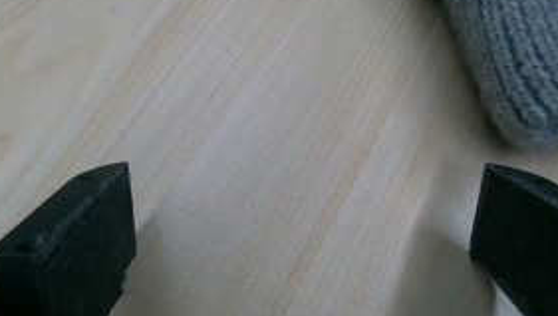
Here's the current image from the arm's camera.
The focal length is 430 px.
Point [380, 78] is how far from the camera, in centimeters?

13.2 cm or so.

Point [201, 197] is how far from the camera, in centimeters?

11.2 cm or so.

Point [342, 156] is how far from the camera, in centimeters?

11.9 cm or so.

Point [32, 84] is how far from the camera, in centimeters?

12.6 cm or so.

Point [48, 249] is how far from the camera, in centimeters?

6.0 cm or so.

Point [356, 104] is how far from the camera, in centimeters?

12.7 cm or so.

